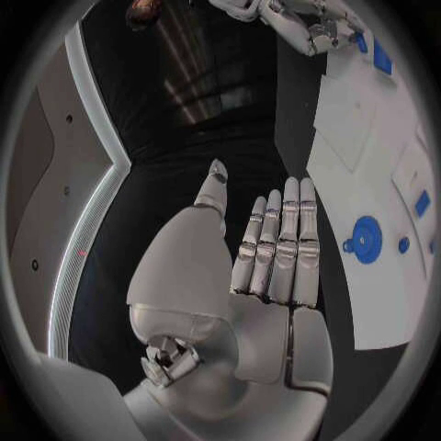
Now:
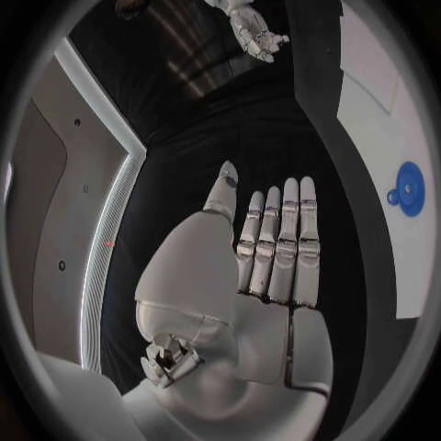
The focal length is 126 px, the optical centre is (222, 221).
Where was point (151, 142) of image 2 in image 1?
[136, 158]
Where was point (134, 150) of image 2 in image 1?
[119, 161]
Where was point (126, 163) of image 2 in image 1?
[109, 173]
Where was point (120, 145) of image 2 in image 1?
[106, 154]
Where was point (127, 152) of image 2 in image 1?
[112, 163]
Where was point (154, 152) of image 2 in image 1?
[139, 168]
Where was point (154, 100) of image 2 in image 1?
[145, 116]
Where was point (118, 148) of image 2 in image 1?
[104, 156]
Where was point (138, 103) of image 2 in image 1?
[129, 114]
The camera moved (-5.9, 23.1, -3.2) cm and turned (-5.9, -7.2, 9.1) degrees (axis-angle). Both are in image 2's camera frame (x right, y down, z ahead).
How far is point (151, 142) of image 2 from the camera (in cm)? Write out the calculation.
Same point in image 1: (136, 158)
Lens distortion: too large to triangulate
Depth ≈ 150.5 cm
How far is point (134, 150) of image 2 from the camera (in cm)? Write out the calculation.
Same point in image 1: (119, 161)
Lens distortion: too large to triangulate
Depth ≈ 139.9 cm
